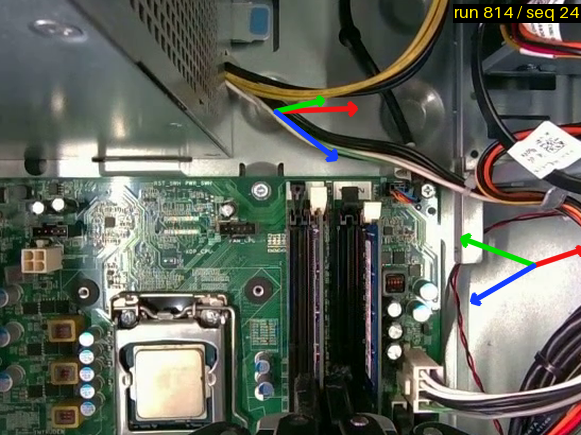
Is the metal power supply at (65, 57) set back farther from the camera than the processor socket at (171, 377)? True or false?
false
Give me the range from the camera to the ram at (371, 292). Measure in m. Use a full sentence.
The ram at (371, 292) appears at a camera distance of 0.159 m.
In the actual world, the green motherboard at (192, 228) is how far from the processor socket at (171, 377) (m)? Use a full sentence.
The direct distance between the green motherboard at (192, 228) and the processor socket at (171, 377) works out to 0.064 m.
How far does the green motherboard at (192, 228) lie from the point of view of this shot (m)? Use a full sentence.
The green motherboard at (192, 228) sits 0.183 m from the camera.
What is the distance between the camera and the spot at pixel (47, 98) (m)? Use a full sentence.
In this image, the depth of the spot at pixel (47, 98) is roughly 0.087 m.
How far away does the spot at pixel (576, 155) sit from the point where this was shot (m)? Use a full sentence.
The distance between the lens and the spot at pixel (576, 155) is 0.107 m.
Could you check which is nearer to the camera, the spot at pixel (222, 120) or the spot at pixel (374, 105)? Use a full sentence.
Between the spot at pixel (222, 120) and the spot at pixel (374, 105), the one more in the foreground is the spot at pixel (222, 120).
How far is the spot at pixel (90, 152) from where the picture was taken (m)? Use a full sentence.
The spot at pixel (90, 152) is at a depth of 0.168 m.
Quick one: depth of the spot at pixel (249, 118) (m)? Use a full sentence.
The spot at pixel (249, 118) has a depth from the camera of 0.192 m.
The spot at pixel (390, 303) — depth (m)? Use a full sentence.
The distance from the camera to the spot at pixel (390, 303) is 0.173 m.
